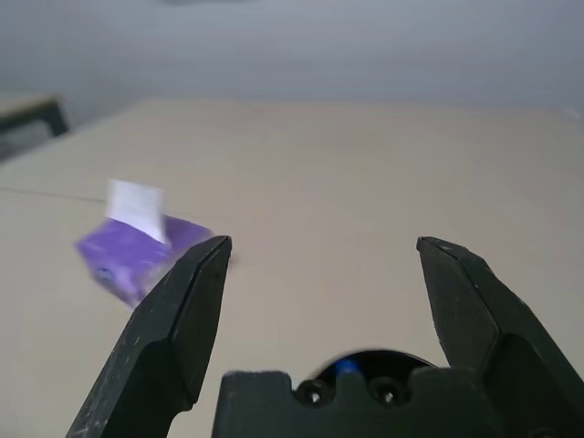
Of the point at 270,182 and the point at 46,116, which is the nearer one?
the point at 270,182

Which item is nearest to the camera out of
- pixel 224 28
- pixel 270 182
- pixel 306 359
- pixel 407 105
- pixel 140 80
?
pixel 306 359

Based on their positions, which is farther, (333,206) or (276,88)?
(276,88)

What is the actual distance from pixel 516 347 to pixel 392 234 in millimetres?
402

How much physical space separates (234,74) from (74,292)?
1.278m

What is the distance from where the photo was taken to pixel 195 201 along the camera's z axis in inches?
22.94

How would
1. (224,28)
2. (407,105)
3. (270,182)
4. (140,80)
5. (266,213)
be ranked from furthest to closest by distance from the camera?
1. (140,80)
2. (224,28)
3. (407,105)
4. (270,182)
5. (266,213)

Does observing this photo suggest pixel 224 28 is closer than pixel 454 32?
No

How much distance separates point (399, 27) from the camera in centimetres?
122.6

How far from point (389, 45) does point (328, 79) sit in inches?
9.75

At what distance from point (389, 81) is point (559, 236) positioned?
1.039 metres

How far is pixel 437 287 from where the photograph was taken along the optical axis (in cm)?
11.1

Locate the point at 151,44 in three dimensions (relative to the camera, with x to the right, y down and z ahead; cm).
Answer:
(-58.4, -75.3, 154.1)

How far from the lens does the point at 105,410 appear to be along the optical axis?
63 mm

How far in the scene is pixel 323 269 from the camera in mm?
421

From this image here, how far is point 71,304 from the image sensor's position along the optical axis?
405 mm

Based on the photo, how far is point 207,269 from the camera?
0.104m

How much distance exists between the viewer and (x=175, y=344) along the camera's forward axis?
8.0 cm

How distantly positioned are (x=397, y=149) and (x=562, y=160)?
0.898 ft

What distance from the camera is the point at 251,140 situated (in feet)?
2.624

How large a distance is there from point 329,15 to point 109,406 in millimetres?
1433

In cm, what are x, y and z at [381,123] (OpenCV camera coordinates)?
(21.9, -22.0, 82.9)

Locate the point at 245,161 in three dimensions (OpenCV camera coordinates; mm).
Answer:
(-81, -111, 702)
